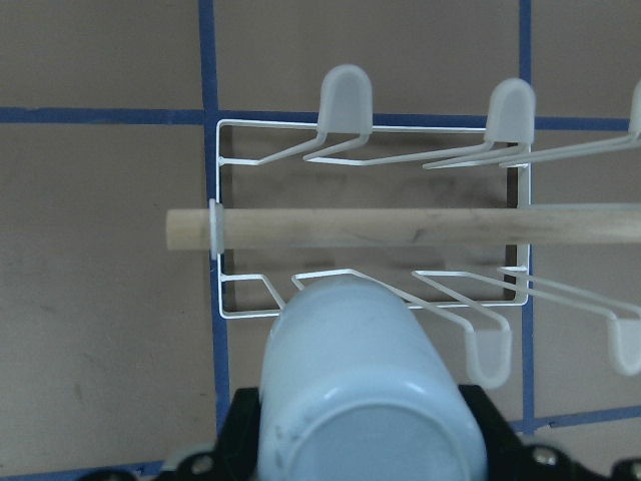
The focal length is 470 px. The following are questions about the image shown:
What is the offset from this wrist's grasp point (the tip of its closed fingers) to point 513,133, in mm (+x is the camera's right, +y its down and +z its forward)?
(64, -100, 24)

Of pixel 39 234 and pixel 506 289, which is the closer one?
pixel 39 234

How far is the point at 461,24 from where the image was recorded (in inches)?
13.55

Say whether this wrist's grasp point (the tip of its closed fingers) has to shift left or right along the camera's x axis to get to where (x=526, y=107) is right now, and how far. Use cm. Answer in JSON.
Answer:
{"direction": "right", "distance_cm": 6.9}

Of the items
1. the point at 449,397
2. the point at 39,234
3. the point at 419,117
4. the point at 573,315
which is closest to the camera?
the point at 449,397

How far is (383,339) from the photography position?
0.135m

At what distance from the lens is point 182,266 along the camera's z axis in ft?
1.041

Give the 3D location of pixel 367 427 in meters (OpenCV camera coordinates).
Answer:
(0.011, 0.047, 0.116)

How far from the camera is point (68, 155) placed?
300 millimetres

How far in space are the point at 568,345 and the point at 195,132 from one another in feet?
1.082

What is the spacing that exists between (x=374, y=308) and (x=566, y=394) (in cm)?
30.3

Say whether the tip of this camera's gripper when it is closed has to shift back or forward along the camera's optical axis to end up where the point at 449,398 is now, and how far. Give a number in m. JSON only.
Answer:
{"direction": "back", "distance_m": 0.039}

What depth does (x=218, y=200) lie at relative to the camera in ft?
1.041

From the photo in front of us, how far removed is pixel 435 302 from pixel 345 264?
0.077 meters

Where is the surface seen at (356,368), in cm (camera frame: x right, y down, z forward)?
(0.9, 3.3, 12.0)

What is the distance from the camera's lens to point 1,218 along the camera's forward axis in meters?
0.295

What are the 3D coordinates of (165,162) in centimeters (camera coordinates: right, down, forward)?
(-10.5, -5.2, 31.1)

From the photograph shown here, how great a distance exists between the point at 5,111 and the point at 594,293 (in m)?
0.446

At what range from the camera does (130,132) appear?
30.6 centimetres

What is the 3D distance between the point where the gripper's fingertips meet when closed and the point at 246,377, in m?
0.185

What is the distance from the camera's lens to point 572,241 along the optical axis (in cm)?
17.5

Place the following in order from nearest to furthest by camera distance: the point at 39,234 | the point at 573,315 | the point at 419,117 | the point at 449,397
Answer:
the point at 449,397, the point at 39,234, the point at 419,117, the point at 573,315

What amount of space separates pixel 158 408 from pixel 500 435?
0.863 feet

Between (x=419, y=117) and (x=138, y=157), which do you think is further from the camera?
(x=419, y=117)

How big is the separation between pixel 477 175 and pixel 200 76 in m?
0.212

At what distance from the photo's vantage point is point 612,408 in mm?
387

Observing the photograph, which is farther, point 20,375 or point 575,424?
point 575,424
